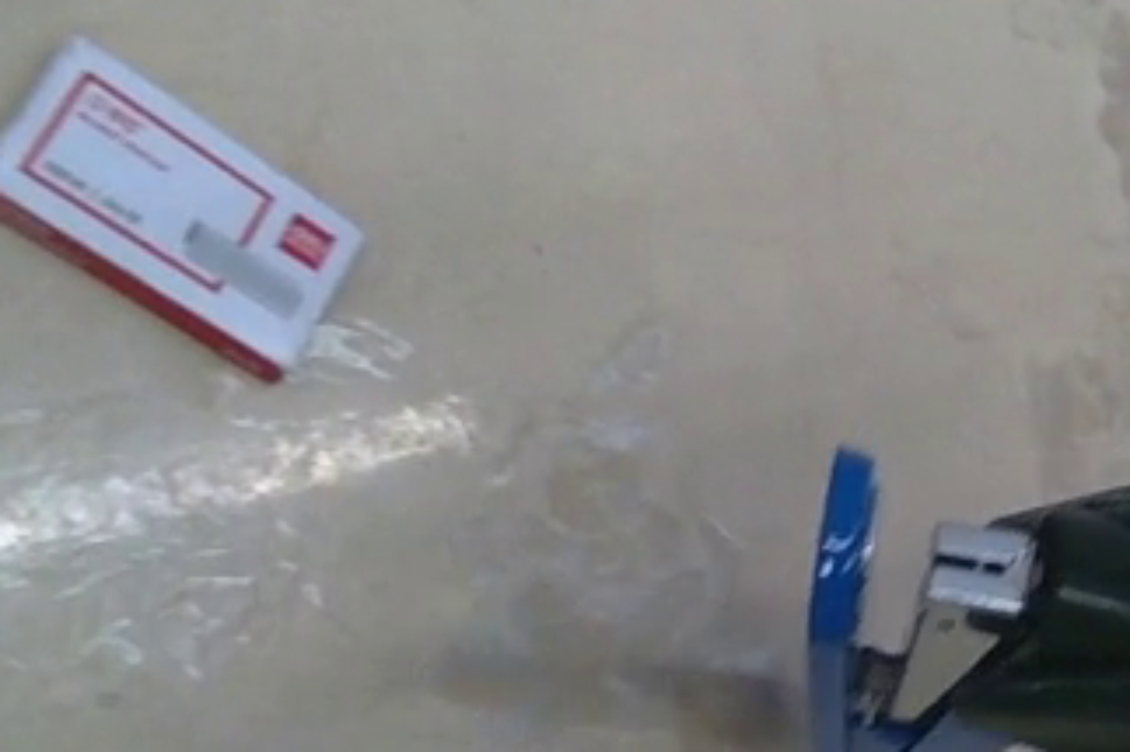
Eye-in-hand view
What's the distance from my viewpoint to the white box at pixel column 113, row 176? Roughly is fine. Approximately 27 cm.
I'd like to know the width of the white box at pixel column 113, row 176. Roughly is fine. Looks like 4 cm.
